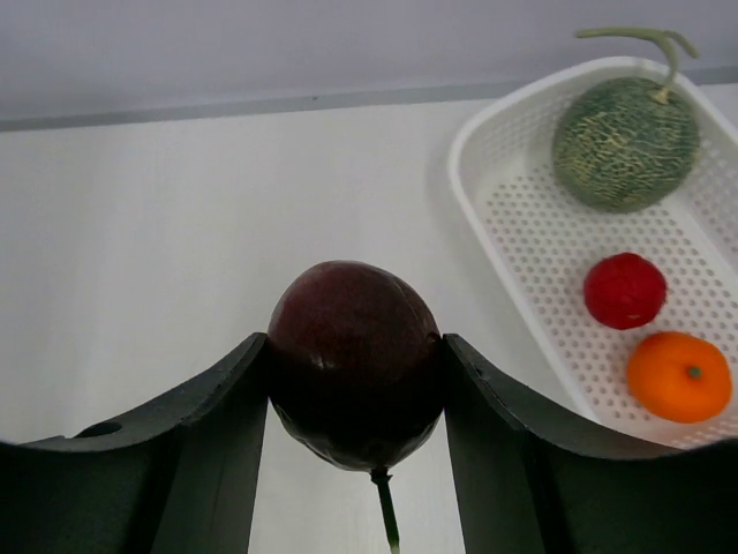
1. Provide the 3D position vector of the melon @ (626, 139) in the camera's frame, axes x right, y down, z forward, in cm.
(21.1, -11.6, 36.6)
